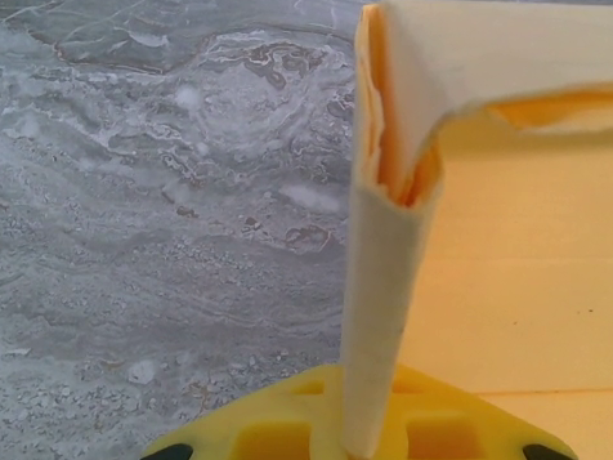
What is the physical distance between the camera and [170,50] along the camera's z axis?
34.5 centimetres

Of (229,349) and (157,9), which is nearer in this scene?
(229,349)

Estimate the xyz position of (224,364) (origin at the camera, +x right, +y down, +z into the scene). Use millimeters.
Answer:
(-34, 56, 218)

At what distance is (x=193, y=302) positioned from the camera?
0.23 meters

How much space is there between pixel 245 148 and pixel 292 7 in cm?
15.2

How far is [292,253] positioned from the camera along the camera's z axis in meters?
0.25

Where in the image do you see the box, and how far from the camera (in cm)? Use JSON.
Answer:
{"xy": [384, 280], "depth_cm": 5.2}

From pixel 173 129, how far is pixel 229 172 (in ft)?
0.16

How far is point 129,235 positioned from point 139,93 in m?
0.11

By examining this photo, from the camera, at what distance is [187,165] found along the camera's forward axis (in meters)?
0.28

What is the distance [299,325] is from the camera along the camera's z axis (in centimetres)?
22.7

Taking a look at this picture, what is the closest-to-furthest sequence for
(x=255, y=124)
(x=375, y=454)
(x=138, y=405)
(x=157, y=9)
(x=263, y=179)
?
(x=375, y=454)
(x=138, y=405)
(x=263, y=179)
(x=255, y=124)
(x=157, y=9)

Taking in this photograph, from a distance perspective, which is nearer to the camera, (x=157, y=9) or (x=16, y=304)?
(x=16, y=304)

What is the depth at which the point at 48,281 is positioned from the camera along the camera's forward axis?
0.24m

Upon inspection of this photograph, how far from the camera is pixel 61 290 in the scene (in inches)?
9.44

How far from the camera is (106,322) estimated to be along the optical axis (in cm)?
23.0

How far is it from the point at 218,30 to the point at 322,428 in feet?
1.12

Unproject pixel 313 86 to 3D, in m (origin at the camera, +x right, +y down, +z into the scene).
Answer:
(0.005, -0.092, 0.321)
